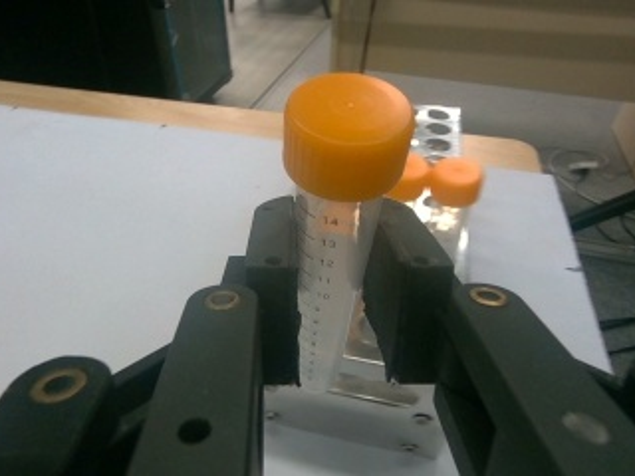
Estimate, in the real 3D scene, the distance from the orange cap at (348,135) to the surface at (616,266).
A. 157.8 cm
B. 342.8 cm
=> A
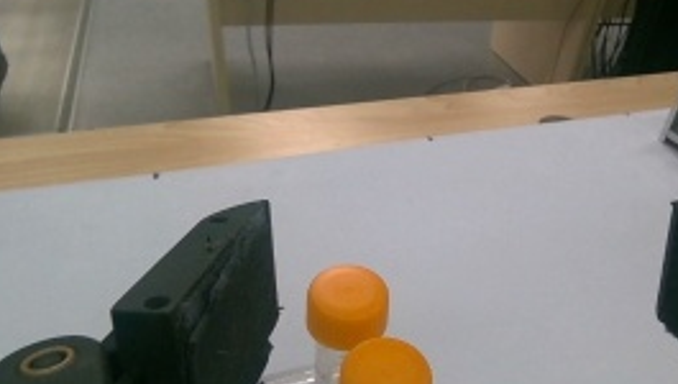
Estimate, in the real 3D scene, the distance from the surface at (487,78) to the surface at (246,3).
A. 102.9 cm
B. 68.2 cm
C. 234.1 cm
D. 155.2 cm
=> A
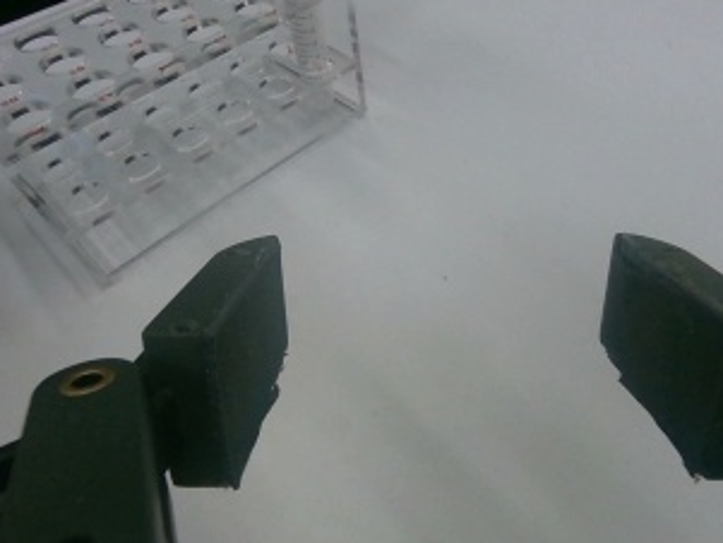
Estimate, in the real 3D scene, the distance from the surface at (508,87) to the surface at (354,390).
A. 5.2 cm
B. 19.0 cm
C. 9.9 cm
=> B
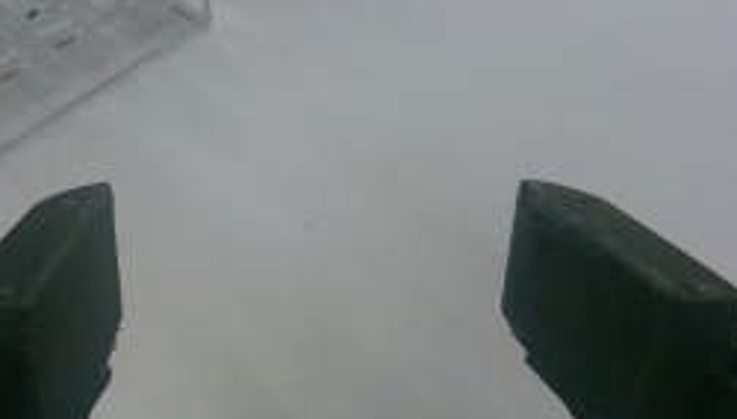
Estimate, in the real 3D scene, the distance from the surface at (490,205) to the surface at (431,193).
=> 2.0 cm
